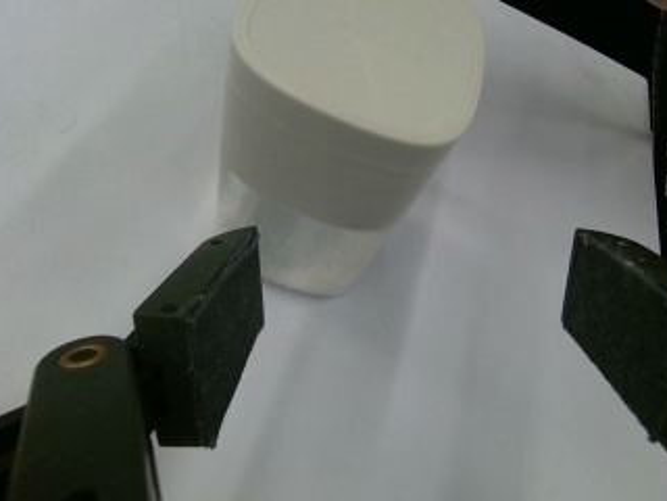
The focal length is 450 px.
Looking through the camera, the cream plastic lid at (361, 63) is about 0.129 meters away.
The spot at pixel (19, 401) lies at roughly 0.171 meters from the camera.
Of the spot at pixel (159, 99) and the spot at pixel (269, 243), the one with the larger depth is the spot at pixel (159, 99).
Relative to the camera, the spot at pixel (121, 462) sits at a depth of 0.051 meters.
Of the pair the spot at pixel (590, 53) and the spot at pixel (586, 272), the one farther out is the spot at pixel (590, 53).
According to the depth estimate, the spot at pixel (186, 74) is 0.260 meters from the camera.
